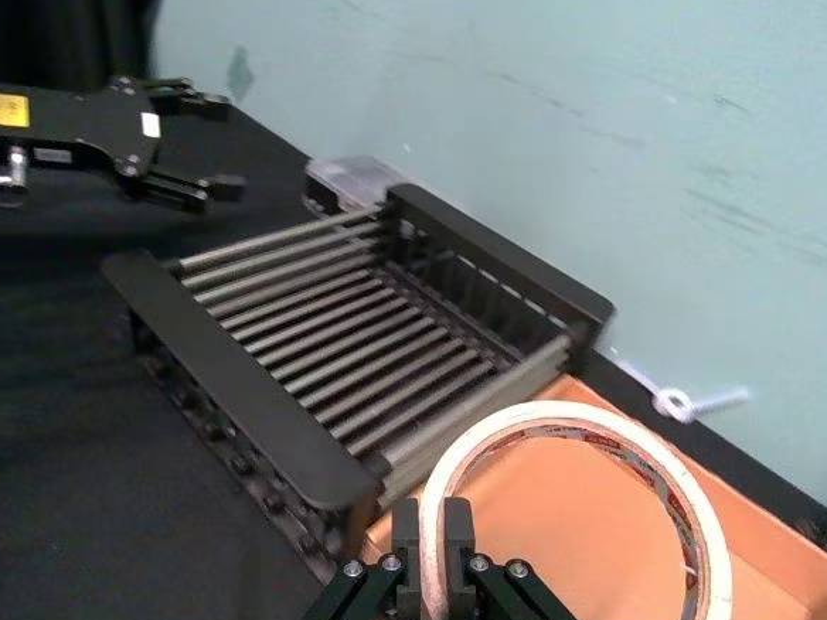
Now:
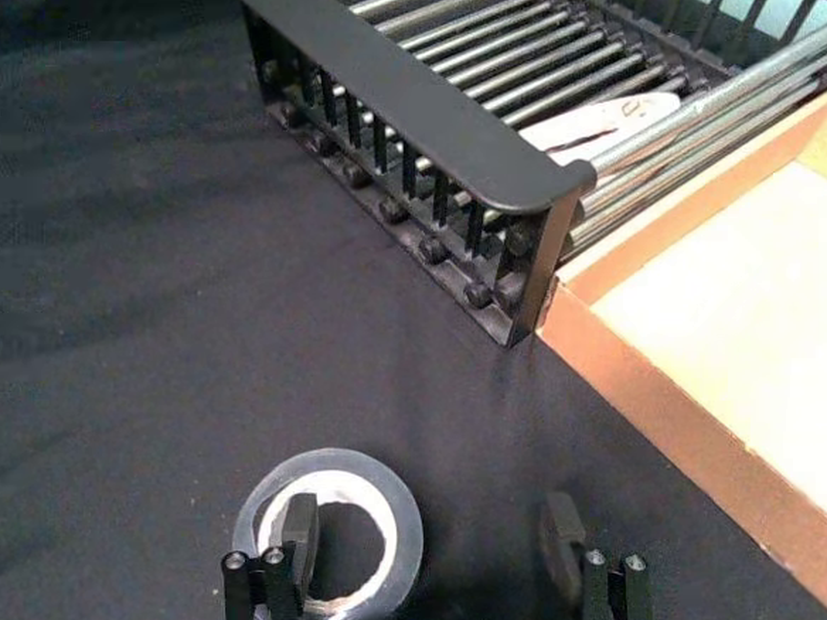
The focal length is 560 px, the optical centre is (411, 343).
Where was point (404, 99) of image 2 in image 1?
[254, 407]
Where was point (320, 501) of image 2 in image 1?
out of view
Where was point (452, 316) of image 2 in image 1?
[288, 561]
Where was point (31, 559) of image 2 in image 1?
out of view
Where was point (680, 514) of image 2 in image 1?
out of view
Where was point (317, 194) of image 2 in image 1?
[176, 444]
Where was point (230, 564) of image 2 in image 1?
out of view
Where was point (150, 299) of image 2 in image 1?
[0, 553]
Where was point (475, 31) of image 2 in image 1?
[321, 300]
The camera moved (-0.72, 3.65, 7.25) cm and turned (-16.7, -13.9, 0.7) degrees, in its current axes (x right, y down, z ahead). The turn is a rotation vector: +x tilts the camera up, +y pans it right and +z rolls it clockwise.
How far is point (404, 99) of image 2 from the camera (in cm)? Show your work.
Same point in image 1: (254, 407)
Lens distortion: small
Without the rotation = (254, 407) rotated by (16.7, 13.9, -0.7) degrees = (394, 243)
Disparity in y = 243 - 99 = 144 px
Pixels from centre = 243 - 343 = -100 px
Depth = (focal length * move down - pixels from centre * move ahead) / disparity = (560 * 3.65 - (-100) * 7.25) / 144 = (2044 - (-725)) / 144 = 2769 / 144 = 19.2 cm
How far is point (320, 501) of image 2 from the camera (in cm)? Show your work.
Same point in image 1: out of view, so can't triangulate
Depth by eye ≈ 19.4 cm
